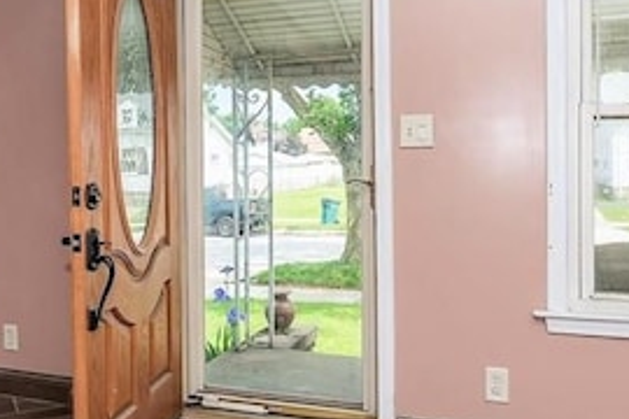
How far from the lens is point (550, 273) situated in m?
2.42

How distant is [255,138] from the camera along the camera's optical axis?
11.7 feet

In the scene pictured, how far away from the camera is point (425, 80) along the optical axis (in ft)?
8.22

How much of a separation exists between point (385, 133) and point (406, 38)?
382 millimetres

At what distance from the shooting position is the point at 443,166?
2.51m

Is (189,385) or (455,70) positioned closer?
(455,70)

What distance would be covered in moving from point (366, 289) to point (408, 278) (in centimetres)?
26

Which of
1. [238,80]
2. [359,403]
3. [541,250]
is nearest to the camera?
[541,250]

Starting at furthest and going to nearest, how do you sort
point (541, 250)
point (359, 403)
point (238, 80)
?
point (238, 80)
point (359, 403)
point (541, 250)

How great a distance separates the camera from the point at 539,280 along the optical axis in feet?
8.01

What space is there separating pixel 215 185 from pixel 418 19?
1.36m

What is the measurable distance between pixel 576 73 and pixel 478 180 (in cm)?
52

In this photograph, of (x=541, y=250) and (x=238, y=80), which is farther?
(x=238, y=80)

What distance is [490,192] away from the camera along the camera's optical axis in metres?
2.47

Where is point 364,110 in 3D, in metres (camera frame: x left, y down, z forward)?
(-0.20, -0.43, 2.71)

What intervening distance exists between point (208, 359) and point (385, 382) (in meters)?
1.21

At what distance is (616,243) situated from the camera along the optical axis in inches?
96.5

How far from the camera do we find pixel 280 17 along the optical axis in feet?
11.4

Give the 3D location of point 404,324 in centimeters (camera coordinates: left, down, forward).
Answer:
(-35, 45, 259)

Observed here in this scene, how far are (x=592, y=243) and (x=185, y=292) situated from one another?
1.72 metres

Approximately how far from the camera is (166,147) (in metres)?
2.70

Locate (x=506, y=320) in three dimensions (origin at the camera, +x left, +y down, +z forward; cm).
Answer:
(-71, 41, 249)
